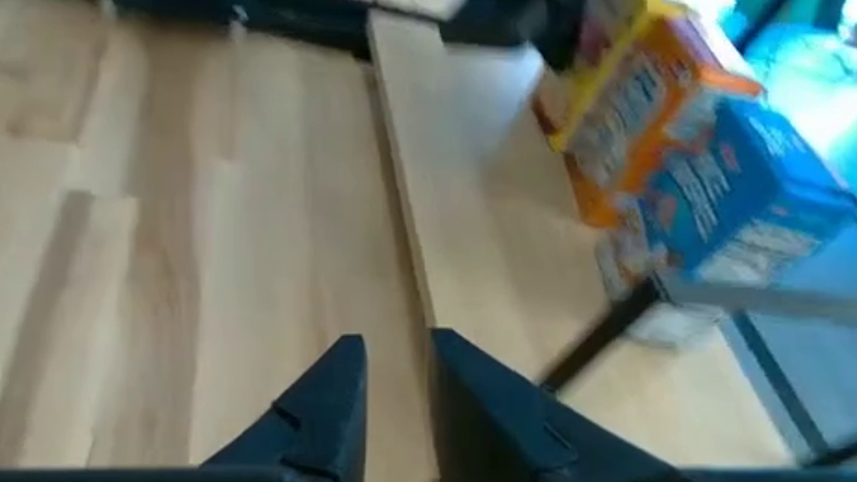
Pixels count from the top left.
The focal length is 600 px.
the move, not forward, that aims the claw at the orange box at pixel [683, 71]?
17.9 cm to the right and 3.2 cm up
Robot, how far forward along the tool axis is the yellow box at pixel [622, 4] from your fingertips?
about 32.3 cm
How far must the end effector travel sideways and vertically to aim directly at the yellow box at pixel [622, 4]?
16.8 cm to the right and 6.8 cm up
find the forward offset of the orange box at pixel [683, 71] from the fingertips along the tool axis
about 25.3 cm
